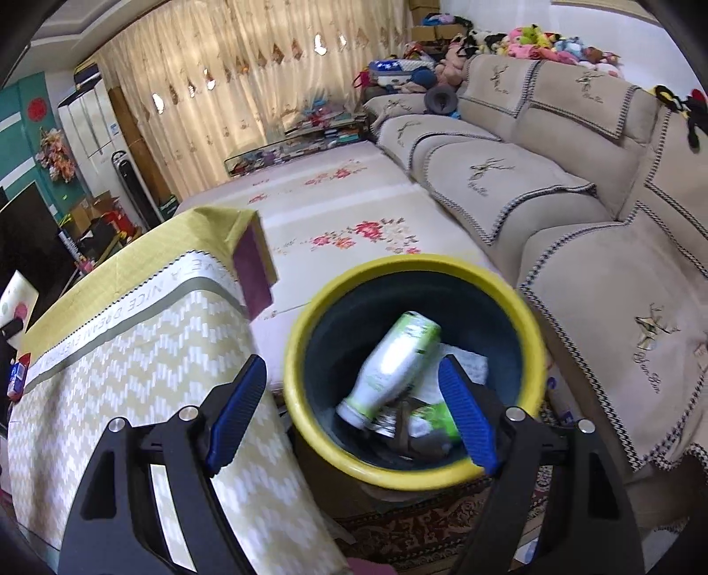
### camera to point (415,403) distance pls
28.0 cm

### For this image, determine the depth of point (455,90).
150.6 cm

### How distant is point (401,183) from point (455,90)?
101.4 cm

